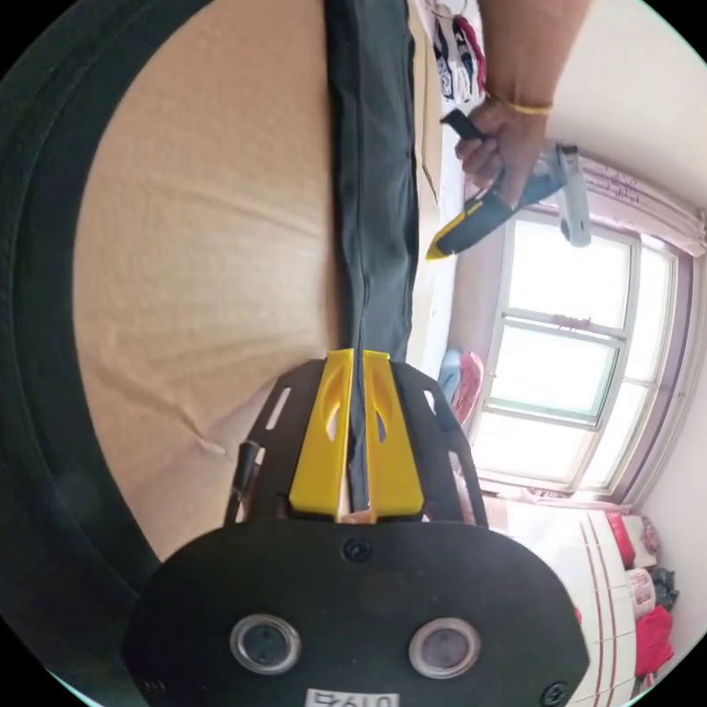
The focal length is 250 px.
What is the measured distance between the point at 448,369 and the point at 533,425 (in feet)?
4.96

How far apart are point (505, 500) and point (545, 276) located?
7.491ft

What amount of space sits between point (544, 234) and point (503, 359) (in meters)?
1.34

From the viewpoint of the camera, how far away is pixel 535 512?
1.80 m

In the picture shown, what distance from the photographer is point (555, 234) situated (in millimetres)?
1807

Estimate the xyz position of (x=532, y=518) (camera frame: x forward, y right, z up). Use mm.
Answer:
(1736, 1721, -1594)

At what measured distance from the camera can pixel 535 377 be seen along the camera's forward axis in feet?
7.21

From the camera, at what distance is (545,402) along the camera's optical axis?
2194mm

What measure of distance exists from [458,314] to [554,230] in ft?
4.46

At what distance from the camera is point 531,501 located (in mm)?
1981

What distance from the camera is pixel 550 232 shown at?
6.010 feet

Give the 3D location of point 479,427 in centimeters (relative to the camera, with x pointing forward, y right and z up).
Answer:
(254.6, 141.8, -83.3)

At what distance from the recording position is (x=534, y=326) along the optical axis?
208.3 cm

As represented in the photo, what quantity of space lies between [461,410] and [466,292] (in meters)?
1.03

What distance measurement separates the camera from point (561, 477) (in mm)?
2164

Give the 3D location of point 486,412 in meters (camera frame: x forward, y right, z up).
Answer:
(2.438, 1.434, -0.632)

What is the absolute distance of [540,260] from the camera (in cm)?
193.5
